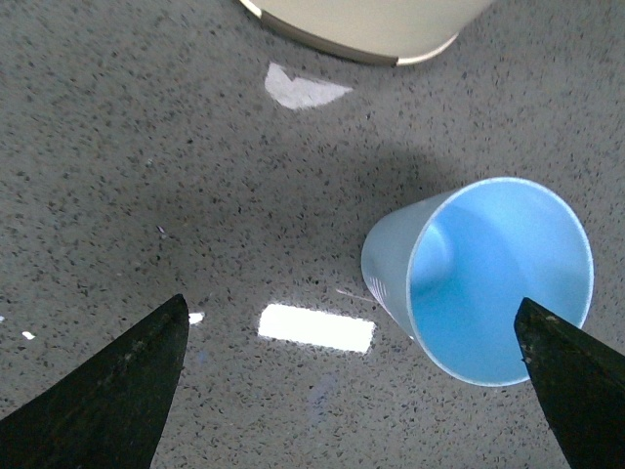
How much distance separates the camera from point 94,311? (Unit: millimetres) Reply in plain English.
Looks like 191 millimetres.
Which is the closer of the two, point 320,423 or point 81,156? Reply in plain English.
I'd say point 81,156.
Is point 229,195 less than 300 millimetres away from where the picture was taken? (yes/no)
yes
Which has the larger distance to the camera, point 312,64 or point 519,242? Reply in plain English.
That would be point 312,64.
Report the depth value at point 196,53. (Unit: millimetres) Reply in plain English.
198 millimetres, roughly.
What is the distance between point 312,64 and point 196,53, measured point to point? (Unit: millimetres) Reply in plain English.
Roughly 61 millimetres in a straight line.
What's the distance between point 229,195 and point 81,156? (Unit: millimetres) Reply in plain English.
Straight line: 73 millimetres.
